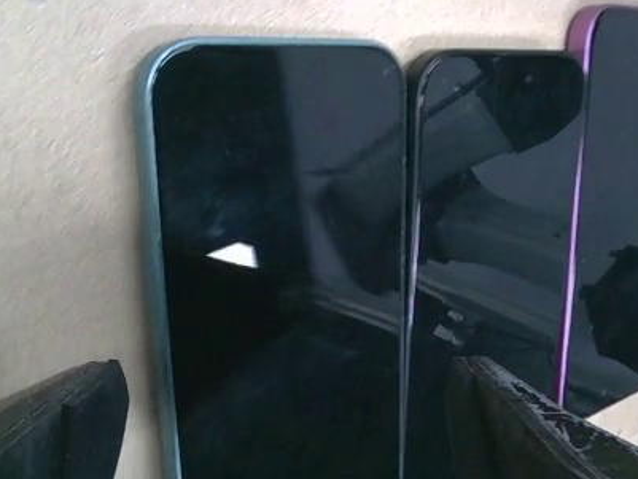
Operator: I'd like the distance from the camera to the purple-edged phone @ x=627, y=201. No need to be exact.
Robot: 24 cm.
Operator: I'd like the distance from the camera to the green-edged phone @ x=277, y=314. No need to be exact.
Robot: 16 cm.
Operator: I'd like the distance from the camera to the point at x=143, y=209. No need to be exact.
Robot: 15 cm.
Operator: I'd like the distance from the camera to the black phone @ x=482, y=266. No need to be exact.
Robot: 20 cm.
